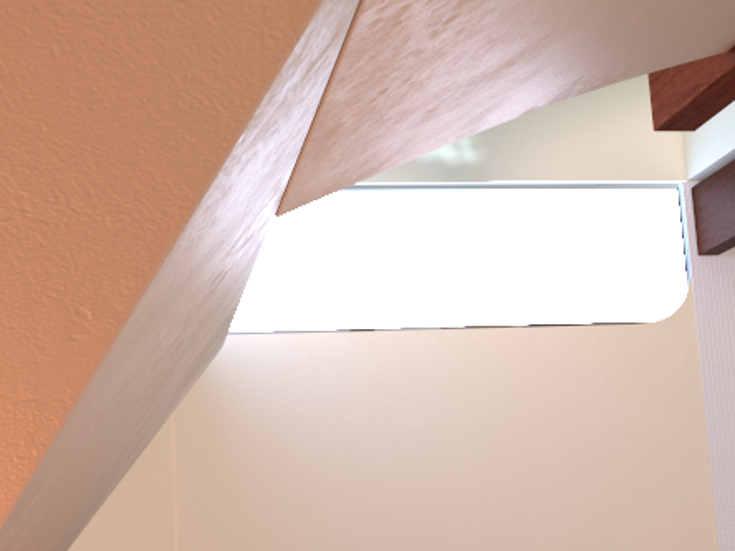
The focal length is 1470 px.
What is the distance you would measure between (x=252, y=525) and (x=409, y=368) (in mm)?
838

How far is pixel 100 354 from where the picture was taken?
1.24 metres

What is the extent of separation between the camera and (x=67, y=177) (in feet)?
3.53

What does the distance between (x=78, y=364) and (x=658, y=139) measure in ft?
16.5

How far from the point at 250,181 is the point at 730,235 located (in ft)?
14.8

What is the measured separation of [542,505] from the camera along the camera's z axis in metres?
5.60

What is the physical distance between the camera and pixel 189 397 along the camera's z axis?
5485mm

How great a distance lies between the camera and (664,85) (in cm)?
331

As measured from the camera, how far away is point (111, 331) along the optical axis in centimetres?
122

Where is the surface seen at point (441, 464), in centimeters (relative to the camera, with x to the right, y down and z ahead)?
(28, 72, 558)

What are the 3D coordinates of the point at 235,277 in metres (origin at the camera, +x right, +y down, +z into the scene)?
(-0.18, 0.00, 2.01)

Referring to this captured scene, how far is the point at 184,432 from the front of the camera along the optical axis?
17.9ft

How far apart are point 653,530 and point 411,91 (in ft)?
14.1

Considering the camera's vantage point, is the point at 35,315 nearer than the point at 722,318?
Yes

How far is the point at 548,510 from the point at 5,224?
185 inches

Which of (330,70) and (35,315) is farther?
(330,70)

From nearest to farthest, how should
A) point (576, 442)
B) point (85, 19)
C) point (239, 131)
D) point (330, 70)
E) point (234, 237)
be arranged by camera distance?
point (85, 19), point (239, 131), point (330, 70), point (234, 237), point (576, 442)

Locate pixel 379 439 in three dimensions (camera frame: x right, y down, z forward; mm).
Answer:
(48, 622, 5559)

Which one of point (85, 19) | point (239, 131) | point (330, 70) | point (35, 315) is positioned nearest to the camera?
point (85, 19)

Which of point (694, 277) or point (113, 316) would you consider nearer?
point (113, 316)

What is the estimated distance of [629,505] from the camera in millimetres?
5650

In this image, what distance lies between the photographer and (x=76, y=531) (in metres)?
2.81

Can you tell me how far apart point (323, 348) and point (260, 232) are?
3747 mm
